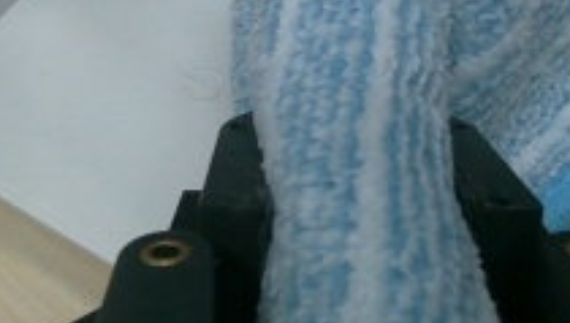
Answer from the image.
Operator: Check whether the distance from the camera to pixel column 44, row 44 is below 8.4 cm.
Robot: Nope
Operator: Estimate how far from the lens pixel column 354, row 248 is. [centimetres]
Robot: 6.4 cm
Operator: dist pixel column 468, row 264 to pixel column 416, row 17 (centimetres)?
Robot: 3.7 cm
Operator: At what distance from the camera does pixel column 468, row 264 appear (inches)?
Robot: 2.6 in
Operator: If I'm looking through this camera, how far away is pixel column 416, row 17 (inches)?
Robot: 3.3 in
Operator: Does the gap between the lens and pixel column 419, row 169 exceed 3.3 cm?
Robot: Yep
